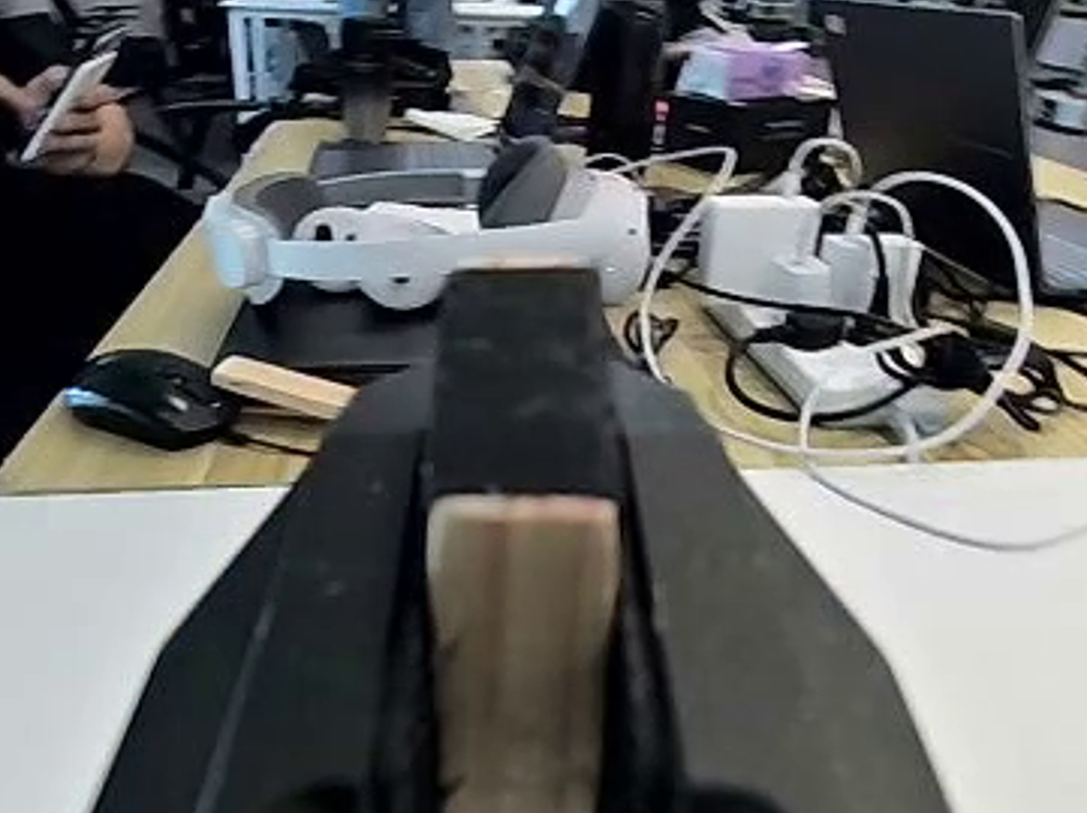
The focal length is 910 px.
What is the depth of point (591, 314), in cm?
8.5
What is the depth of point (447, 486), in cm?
6.3
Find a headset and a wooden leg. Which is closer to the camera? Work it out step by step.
Headset: pixel (278, 230), depth ≈ 57.9 cm
Wooden leg: pixel (519, 564), depth ≈ 6.3 cm
Depths: 6.3 < 57.9
Closer to the camera: wooden leg
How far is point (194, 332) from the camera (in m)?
0.639
